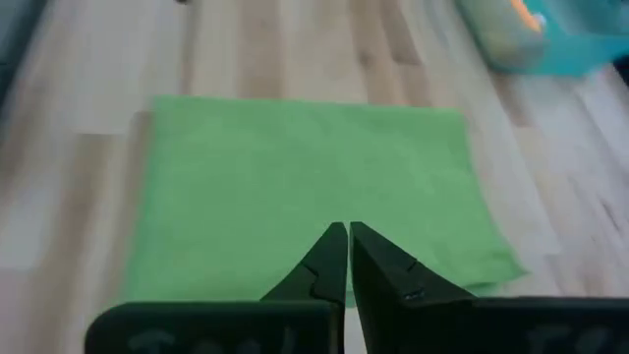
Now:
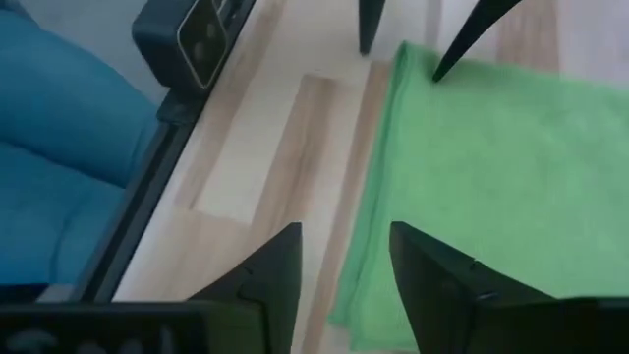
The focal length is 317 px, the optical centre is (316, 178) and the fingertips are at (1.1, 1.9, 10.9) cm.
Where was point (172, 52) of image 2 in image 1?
out of view
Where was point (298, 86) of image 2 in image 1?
[73, 142]
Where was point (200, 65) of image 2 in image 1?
out of view
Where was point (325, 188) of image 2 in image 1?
[102, 220]
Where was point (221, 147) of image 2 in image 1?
[4, 212]
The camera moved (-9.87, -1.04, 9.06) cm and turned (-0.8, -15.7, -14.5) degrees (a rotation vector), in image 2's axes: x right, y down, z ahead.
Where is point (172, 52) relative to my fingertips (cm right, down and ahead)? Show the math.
Same point in image 1: out of view, so can't triangulate
Estimated depth ≈ 16.0 cm
Right of the camera = (x − centre x) × depth / focal length = (172 − 316) × 16.0 / 317 = -7.3 cm
Down from the camera = (y − centre y) × depth / focal length = (52 − 178) × 16.0 / 317 = -6.4 cm
From the fingertips = (right, down, depth) − fingertips = (-7.3, -6.4, 16.0) − (1.1, 1.9, 10.9) = (-8.4, -8.3, 5.1) cm
Between the fingers? no
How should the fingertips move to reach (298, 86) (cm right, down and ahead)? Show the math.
Same point in image 1: (73, 142)
Lens distortion: small
Without the rotation = (73, 142) rotated by (0.8, 15.7, 14.5) degrees = (202, 101)
Disparity in x = 202 − 298 = -96 px
Pixels from centre = 202 − 316 = -114 px
Depth = (focal length × move right − pixels from centre × move ahead) / disparity = (317 × (-9.87) − (-114) × 9.06) / (-96) = (-3128.79 − (-1032.84)) / (-96) = -2095.95 / (-96) = 21.8 cm
Right of the camera = (x − centre x) × depth / focal length = (298 − 316) × 21.8 / 317 = -1.2 cm
Down from the camera = (y − centre y) × depth / focal length = (86 − 178) × 21.8 / 317 = -6.3 cm
From the fingertips = (right, down, depth) − fingertips = (-1.2, -6.3, 21.8) − (1.1, 1.9, 10.9) = (-2.3, -8.2, 10.9) cm
Between the fingers? no
